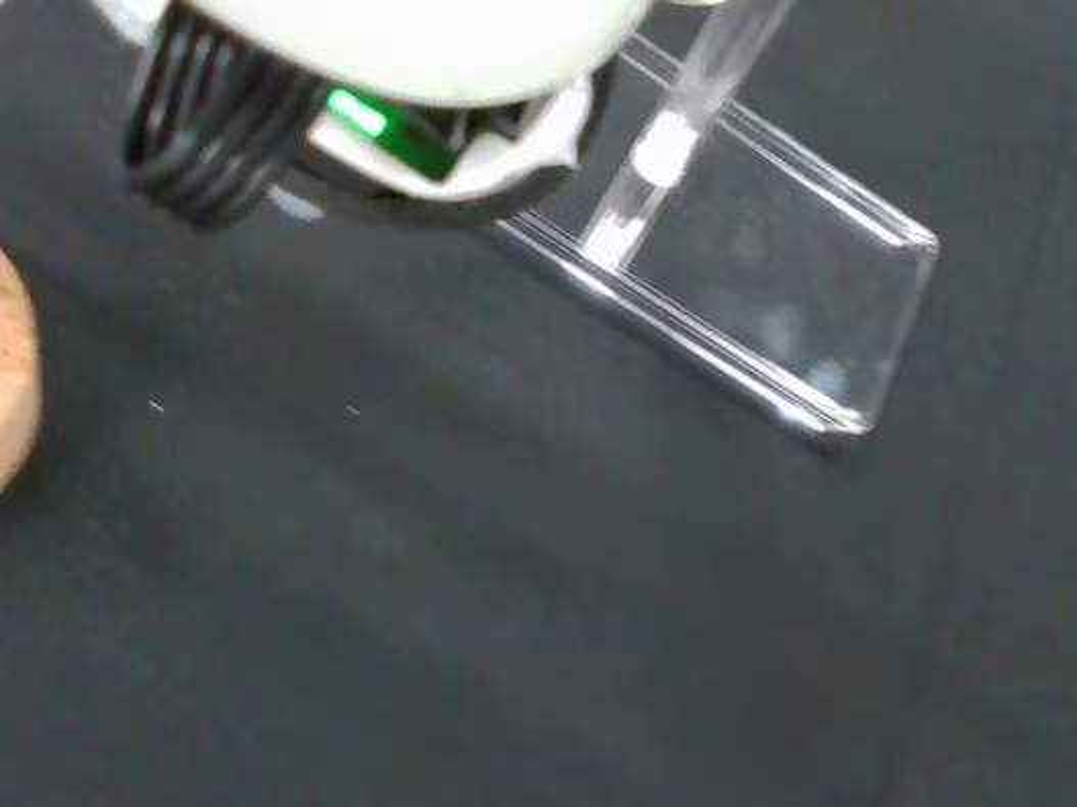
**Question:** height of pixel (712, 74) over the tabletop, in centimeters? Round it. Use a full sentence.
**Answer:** Pixel (712, 74) is 5 centimetres above the tabletop.

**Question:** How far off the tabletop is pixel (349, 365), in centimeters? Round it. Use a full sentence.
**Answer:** Relative to the tabletop, the height of pixel (349, 365) is 0 centimetres.

